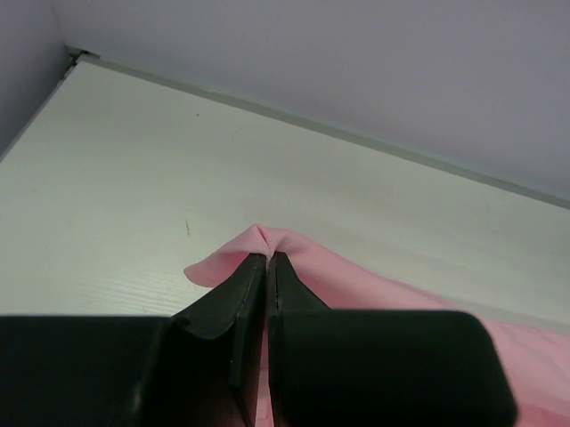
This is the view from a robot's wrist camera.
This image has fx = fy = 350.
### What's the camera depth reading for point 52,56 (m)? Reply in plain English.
It's roughly 0.439m from the lens.

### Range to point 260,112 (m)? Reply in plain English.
I'd estimate 0.467m.

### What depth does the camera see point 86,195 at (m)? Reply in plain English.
Estimated at 0.343m.

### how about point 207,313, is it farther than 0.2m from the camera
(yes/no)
no

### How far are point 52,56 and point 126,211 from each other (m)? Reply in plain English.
The distance is about 0.260m.

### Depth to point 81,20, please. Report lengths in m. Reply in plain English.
Looks like 0.425m.

